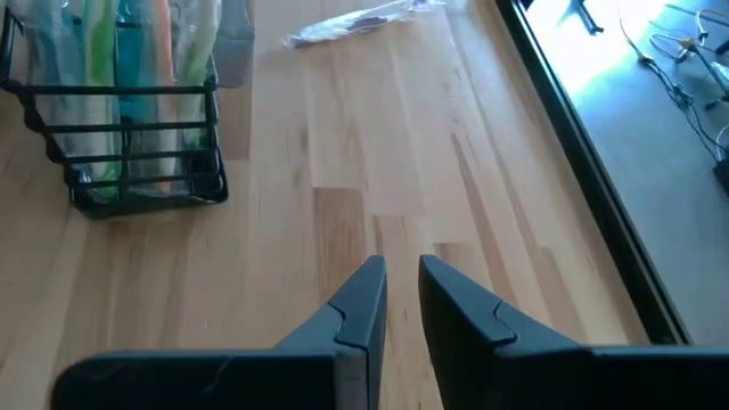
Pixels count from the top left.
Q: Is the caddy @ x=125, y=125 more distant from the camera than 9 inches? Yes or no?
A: no
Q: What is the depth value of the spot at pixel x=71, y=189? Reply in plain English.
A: That's 7.7 inches.
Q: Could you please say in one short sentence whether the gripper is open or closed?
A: The gripper is slightly open, with a narrow gap between its fingers.
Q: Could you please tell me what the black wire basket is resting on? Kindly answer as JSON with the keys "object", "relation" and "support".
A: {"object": "black wire basket", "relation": "on", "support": "wooden tabletop"}
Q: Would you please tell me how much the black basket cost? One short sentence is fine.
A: I can't tell the basket's price from this photo.
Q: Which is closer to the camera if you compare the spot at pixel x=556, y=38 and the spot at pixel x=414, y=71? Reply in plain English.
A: Closer: the spot at pixel x=414, y=71
